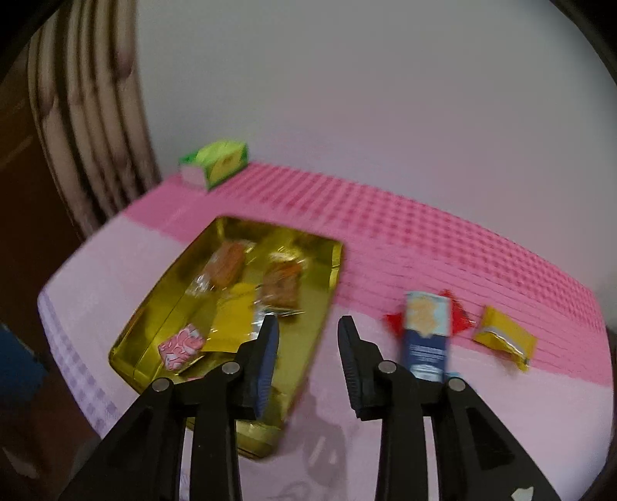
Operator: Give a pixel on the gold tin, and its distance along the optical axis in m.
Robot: [154, 293], 0.214 metres
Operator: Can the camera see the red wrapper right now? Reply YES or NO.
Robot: YES
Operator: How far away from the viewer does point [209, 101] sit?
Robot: approximately 0.478 metres
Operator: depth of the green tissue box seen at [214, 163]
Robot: approximately 0.423 metres
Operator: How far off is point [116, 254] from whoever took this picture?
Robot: approximately 0.315 metres
